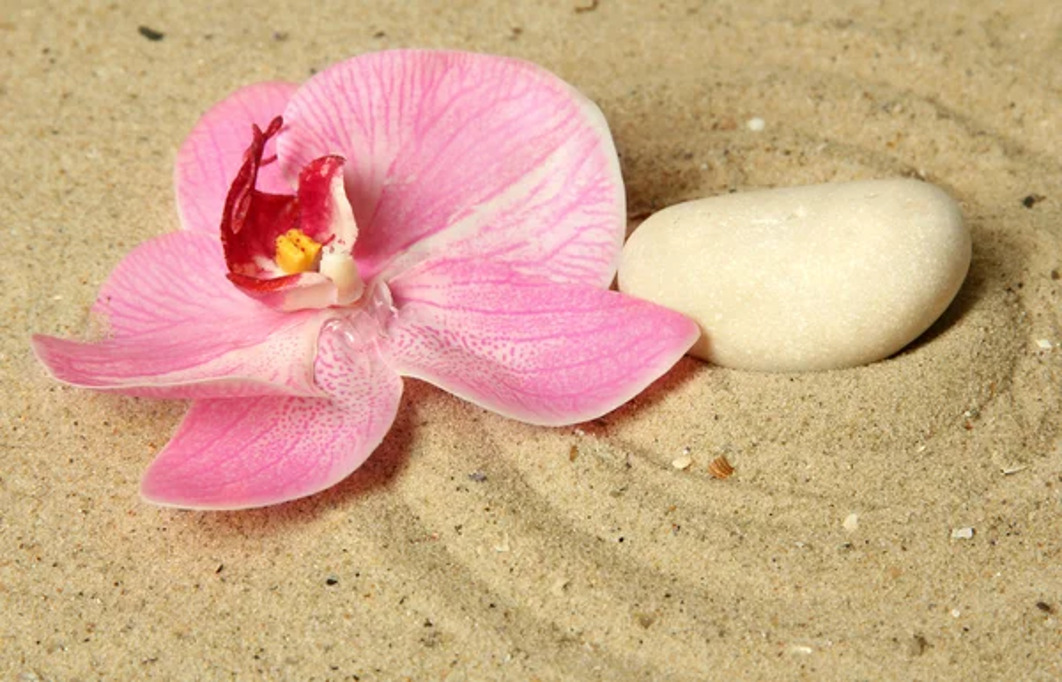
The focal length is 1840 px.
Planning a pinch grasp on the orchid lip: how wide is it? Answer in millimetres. 19mm
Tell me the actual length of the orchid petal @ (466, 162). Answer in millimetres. 52mm
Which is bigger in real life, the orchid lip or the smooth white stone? the smooth white stone
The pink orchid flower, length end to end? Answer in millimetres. 87mm
